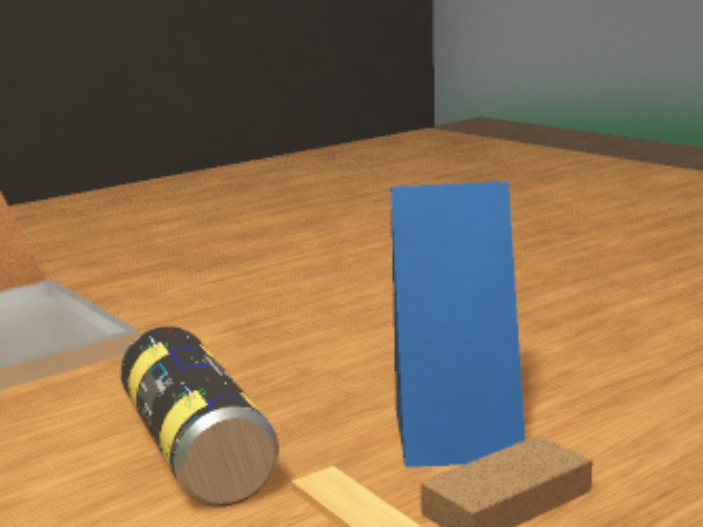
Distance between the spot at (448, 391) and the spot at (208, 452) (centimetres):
13.3
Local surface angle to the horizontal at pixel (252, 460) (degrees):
90
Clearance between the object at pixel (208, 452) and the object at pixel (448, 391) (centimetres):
7.0
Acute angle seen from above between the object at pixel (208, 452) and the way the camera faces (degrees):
23
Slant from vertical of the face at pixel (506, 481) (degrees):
89
